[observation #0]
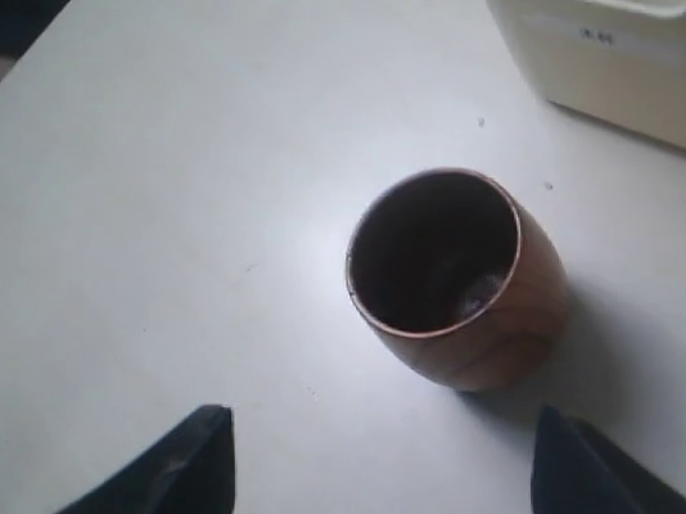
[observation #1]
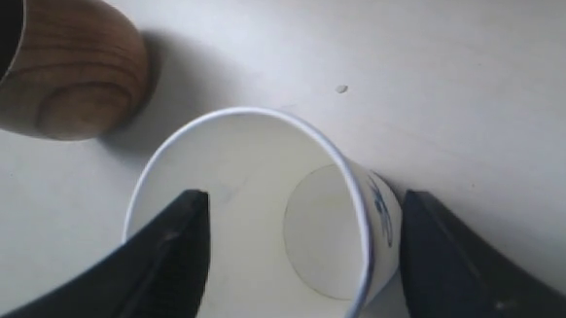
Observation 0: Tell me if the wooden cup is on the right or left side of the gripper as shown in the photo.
right
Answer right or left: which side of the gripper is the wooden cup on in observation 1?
left
